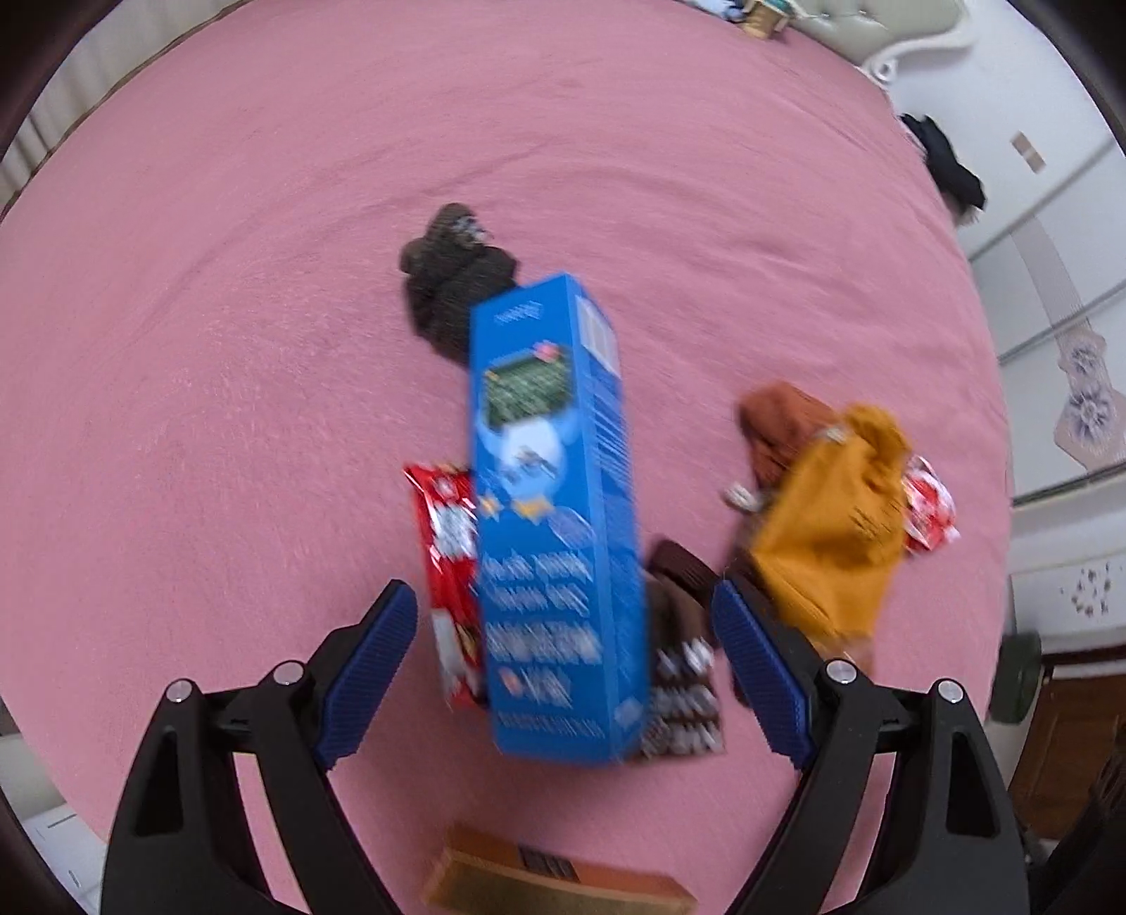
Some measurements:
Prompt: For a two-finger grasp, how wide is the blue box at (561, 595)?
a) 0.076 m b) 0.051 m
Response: b)

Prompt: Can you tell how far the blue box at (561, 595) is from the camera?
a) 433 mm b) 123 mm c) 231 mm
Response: b)

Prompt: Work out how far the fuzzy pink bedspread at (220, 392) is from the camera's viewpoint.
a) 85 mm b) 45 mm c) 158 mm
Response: c)

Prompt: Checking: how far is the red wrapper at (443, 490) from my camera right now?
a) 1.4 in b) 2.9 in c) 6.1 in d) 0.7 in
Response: c)

